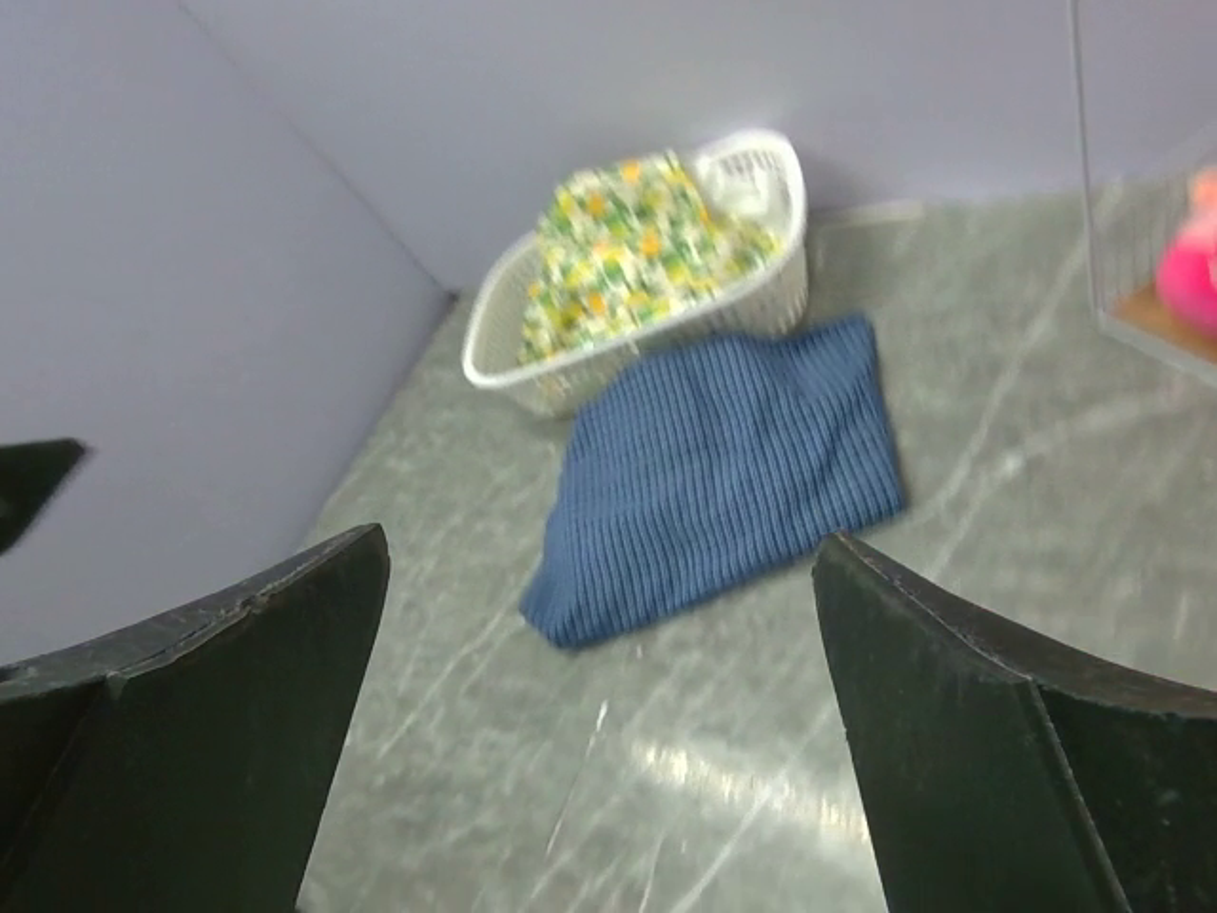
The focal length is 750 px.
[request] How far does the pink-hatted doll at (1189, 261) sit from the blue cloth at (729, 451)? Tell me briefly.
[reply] I get 0.303 m.
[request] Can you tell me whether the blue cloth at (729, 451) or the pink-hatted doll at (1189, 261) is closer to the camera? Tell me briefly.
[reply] Should be the pink-hatted doll.
